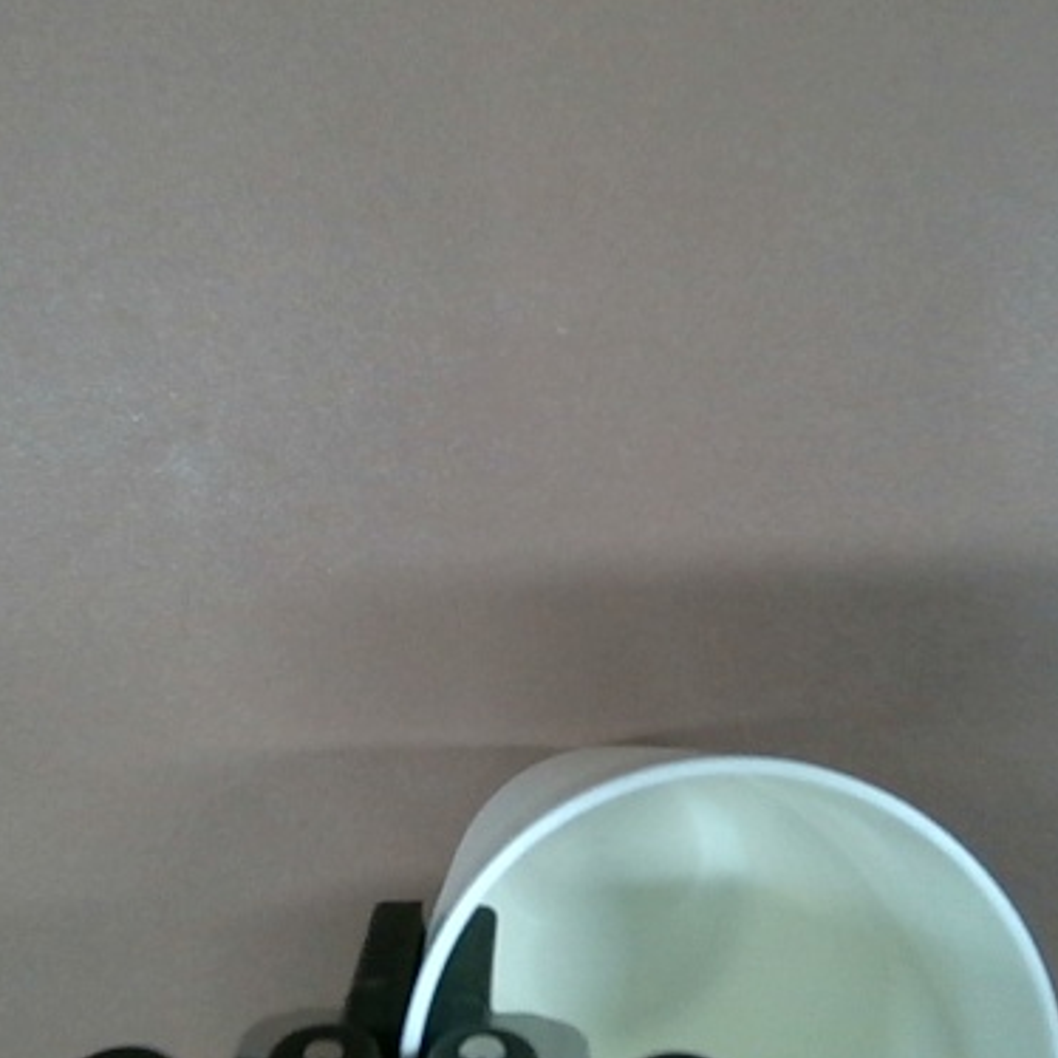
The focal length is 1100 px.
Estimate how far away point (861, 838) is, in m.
0.17
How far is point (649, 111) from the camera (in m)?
0.20
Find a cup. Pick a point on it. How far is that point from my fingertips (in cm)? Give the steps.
Where the fingertips would meet: pixel (429, 1009), depth ≈ 16.4 cm
Cup: pixel (762, 915), depth ≈ 19.9 cm
Ahead = object depth − fingertip depth = 19.9 − 16.4 = 3.5 cm
Right of the fingertips ≈ 5.8 cm
Down from the fingertips ≈ -0.4 cm
Straight-line distance = √(ahead² + right² + down²) = √(3.5² + 5.8² + (-0.4)²) = 6.8 cm
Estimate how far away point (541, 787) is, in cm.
16.6
